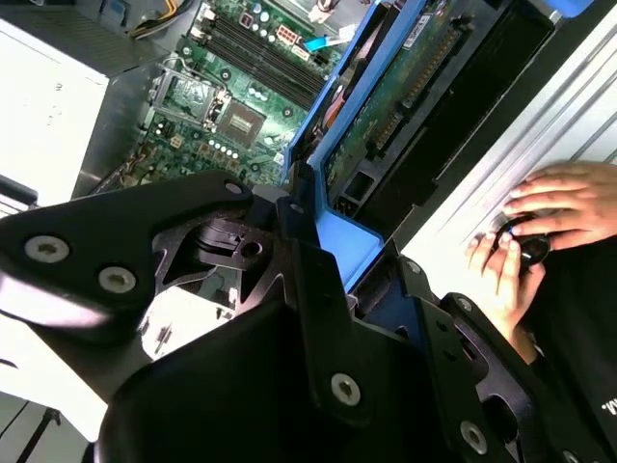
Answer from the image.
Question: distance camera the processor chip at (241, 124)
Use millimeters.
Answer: 425mm

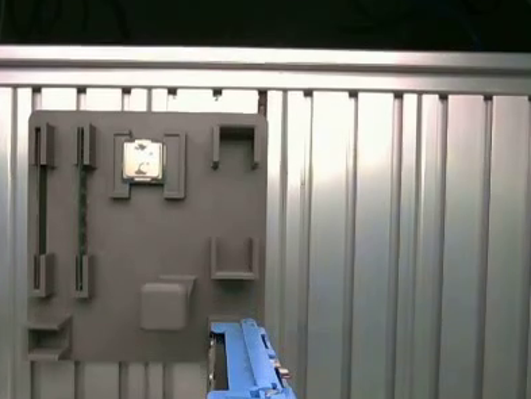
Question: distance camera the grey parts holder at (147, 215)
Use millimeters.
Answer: 466mm

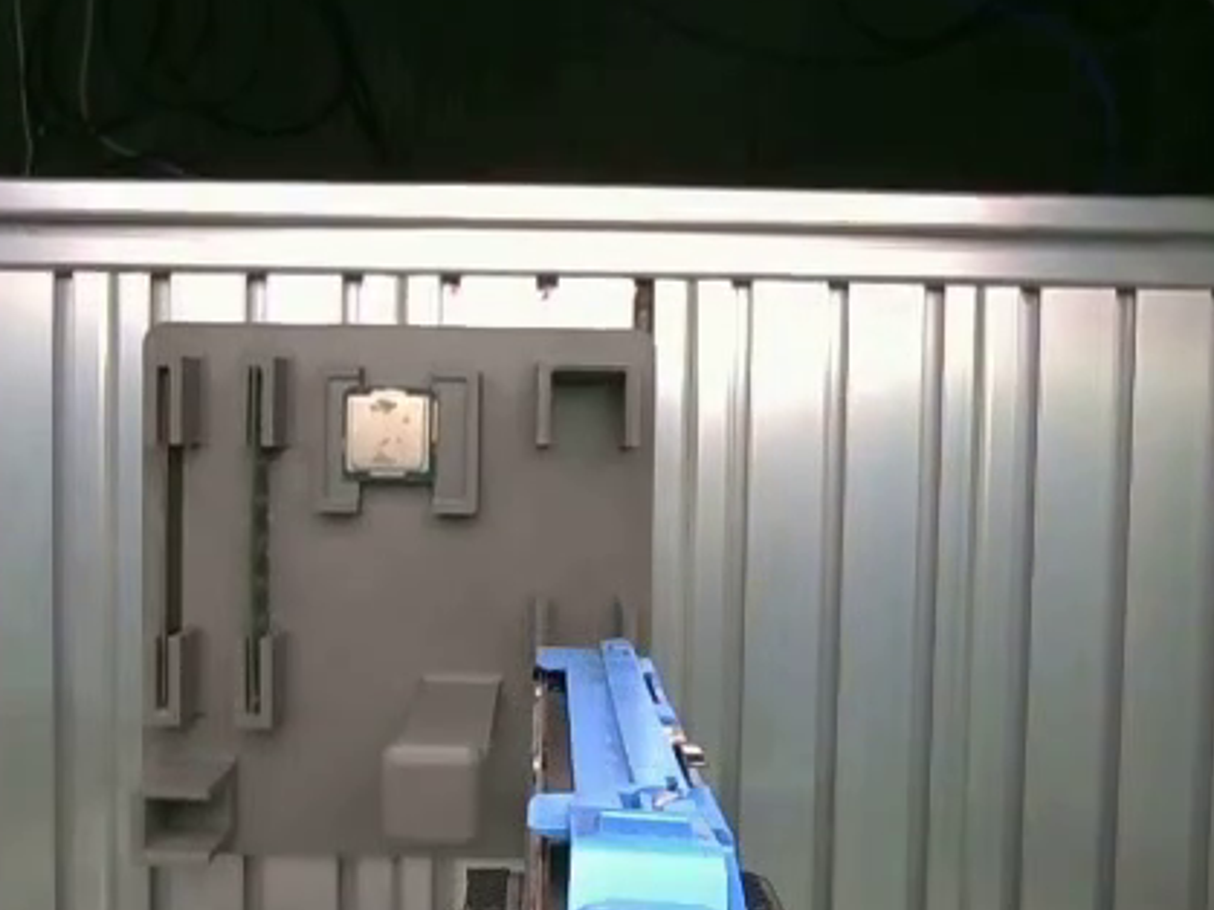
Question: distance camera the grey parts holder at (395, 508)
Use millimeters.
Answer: 467mm

